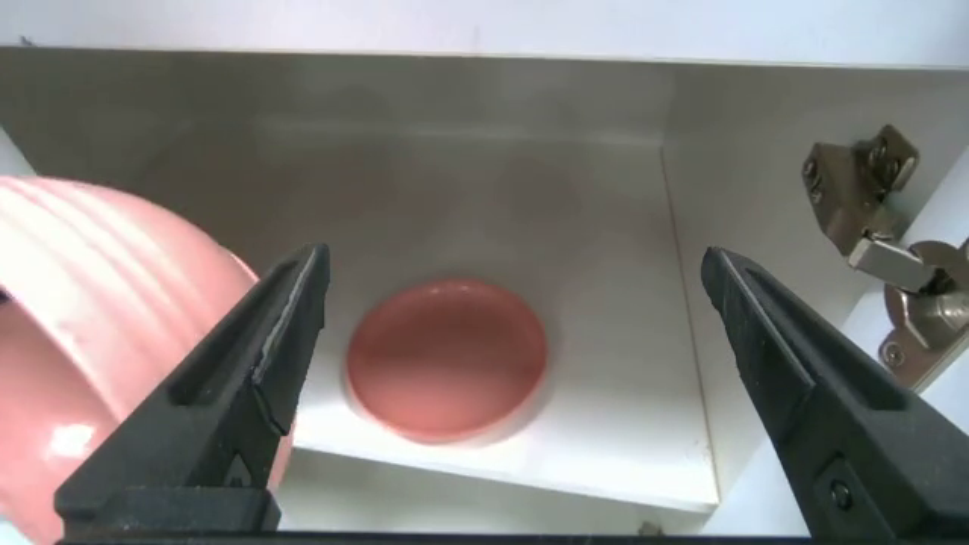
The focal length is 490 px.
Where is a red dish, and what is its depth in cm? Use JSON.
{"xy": [447, 361], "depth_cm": 42.8}
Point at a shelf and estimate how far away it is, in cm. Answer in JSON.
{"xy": [636, 445], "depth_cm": 37.9}
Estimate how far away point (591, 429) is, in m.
0.391
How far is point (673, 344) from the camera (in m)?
0.453
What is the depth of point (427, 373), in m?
0.421
